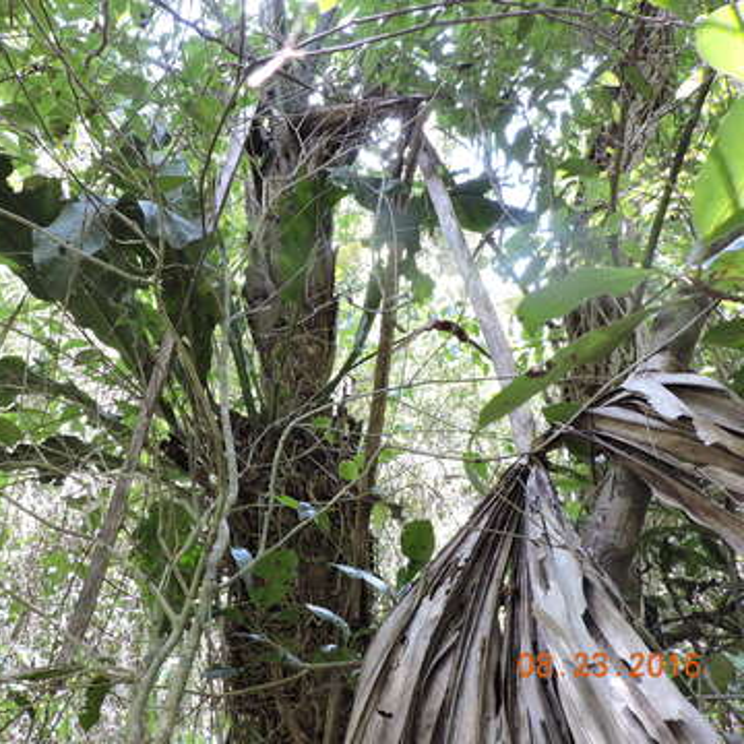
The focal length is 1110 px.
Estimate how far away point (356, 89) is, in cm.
302.4
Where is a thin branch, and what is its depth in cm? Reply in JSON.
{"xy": [116, 507], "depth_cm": 214.8}
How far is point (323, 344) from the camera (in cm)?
307.2
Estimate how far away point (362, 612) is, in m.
2.766
